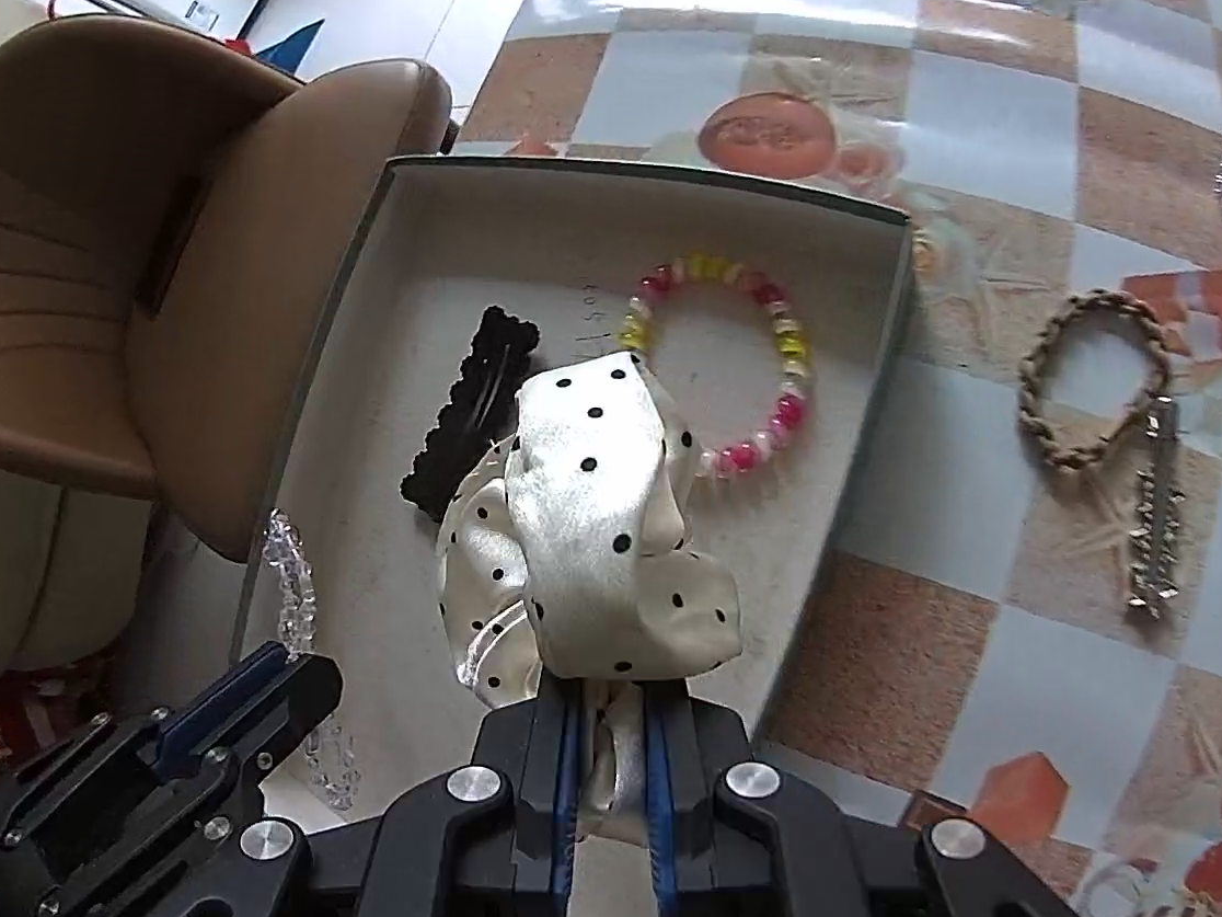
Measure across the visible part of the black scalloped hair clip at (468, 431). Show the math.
Actual span ≈ 7.9 cm
Endpoints: (427, 515), (522, 321)
Span in the image = √((522 − 427)² + (515 − 321)²) = 216 px
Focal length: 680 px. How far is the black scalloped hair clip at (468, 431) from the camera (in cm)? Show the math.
Depth = focal length × actual span ÷ span in the image = 680 × 7.9 ÷ 216 = 24.9 cm
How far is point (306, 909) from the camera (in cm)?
6.1
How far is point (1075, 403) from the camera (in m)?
0.169
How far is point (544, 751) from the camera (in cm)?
8.7
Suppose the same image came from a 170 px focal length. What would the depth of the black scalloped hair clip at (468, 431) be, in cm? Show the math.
Depth = focal length × actual span ÷ span in the image = 170 × 7.9 ÷ 216 = 6.2 cm
